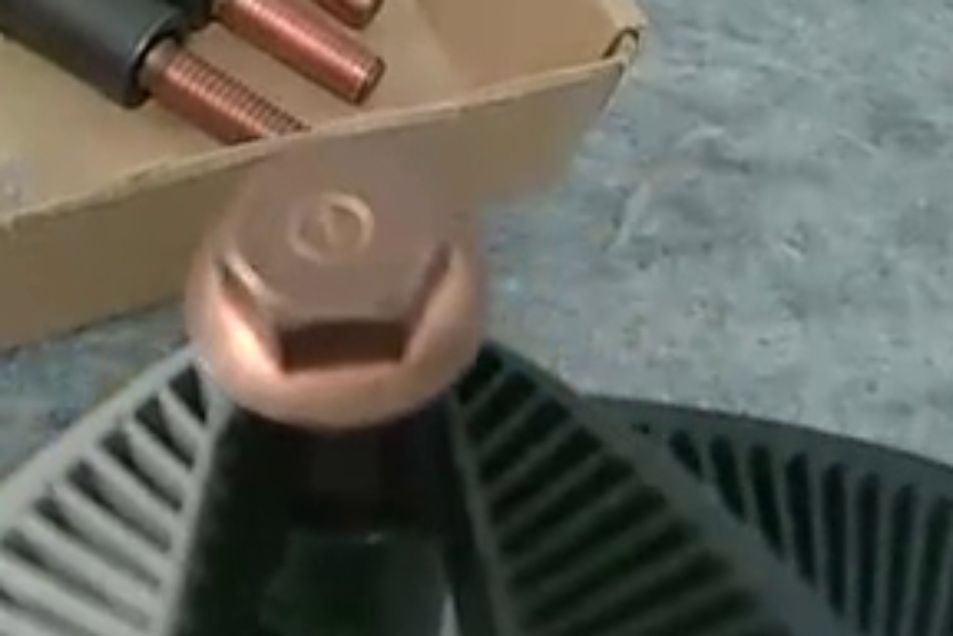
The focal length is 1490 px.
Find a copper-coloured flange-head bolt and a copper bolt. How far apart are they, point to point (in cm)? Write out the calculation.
Copper-coloured flange-head bolt: pixel (332, 303), depth ≈ 11.1 cm
Copper bolt: pixel (253, 8), depth ≈ 27.0 cm
Gap in the image plane ≈ 5.0 cm
Depth gap = 27.0 - 11.1 = 15.9 cm
Distance = sqrt(gap in the image plane^2 + depth gap^2) = sqrt(5.0^2 + 15.9^2) = 16.7 cm
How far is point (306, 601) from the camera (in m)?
0.13
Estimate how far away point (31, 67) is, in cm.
26.8
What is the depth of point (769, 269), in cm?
30.7
